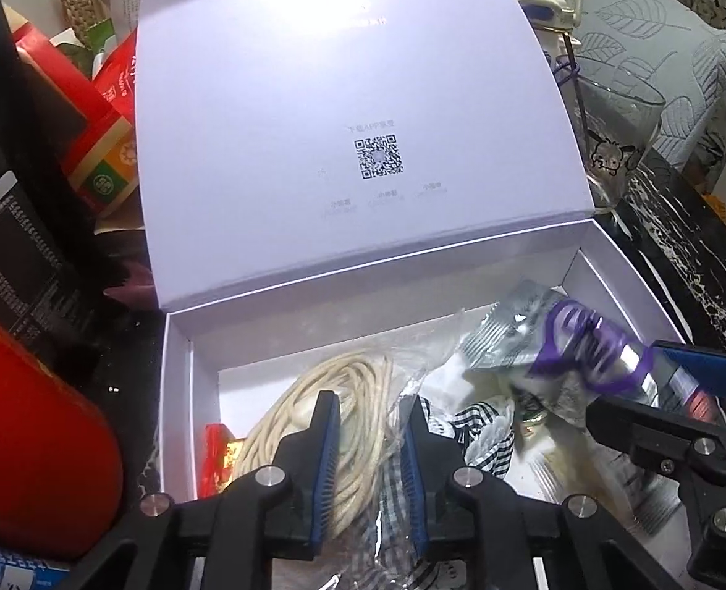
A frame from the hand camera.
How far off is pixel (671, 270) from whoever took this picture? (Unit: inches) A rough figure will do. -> It's about 9 in away.
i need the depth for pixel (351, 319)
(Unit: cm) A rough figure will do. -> About 19 cm from the camera.
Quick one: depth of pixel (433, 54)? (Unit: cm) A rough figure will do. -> 16 cm.
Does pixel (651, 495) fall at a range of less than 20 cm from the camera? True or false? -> True
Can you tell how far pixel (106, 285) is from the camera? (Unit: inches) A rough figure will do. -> Roughly 8 in from the viewpoint.
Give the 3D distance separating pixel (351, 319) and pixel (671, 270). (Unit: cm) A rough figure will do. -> Estimated: 25 cm.
